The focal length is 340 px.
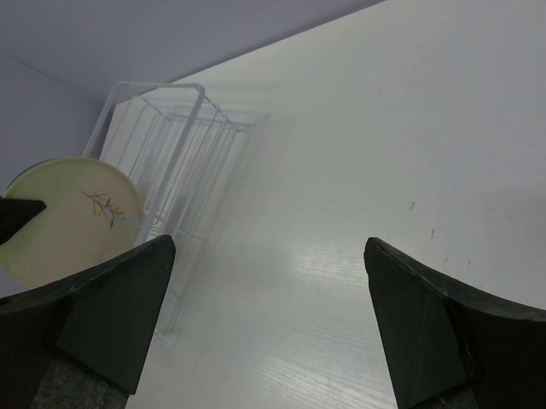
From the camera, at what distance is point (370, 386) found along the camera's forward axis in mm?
330

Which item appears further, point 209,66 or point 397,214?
point 209,66

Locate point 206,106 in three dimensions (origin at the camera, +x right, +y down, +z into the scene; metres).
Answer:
(-0.141, -0.184, 0.642)

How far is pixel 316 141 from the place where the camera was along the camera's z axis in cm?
45.8

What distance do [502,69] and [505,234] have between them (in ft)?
0.57

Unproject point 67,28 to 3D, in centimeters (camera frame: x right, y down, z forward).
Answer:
(-40.2, -33.0, 62.6)

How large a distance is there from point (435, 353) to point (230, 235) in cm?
43.9

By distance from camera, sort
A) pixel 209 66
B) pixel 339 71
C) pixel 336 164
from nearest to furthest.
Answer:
pixel 336 164, pixel 339 71, pixel 209 66

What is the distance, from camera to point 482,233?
31.0 cm

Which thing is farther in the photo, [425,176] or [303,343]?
[303,343]

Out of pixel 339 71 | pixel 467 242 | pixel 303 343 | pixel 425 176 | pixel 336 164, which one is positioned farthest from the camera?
pixel 339 71

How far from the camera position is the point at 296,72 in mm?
519

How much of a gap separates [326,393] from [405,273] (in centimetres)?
31.2

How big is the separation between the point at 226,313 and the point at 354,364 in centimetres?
19.6

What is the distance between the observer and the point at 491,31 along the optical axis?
35.7 cm

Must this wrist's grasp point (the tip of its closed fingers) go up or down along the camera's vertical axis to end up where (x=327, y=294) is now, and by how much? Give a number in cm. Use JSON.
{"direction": "down", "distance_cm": 8.8}

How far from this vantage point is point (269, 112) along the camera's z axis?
0.53 meters

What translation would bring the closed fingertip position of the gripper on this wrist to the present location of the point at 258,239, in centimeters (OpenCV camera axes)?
(-2.4, 3.4, 32.1)

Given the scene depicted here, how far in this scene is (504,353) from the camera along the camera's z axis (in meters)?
0.06

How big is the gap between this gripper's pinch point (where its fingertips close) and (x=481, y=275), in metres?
0.25

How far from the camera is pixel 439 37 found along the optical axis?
39.0cm

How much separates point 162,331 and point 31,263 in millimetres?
213

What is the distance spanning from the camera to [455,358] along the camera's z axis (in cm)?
7.2

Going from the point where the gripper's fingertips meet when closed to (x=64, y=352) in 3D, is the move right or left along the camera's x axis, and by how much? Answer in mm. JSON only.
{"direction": "left", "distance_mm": 44}

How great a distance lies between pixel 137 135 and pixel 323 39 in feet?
1.63

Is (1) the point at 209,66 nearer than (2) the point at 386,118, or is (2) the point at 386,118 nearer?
(2) the point at 386,118

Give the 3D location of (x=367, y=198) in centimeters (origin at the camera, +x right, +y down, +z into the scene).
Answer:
(10.2, -0.4, 39.0)
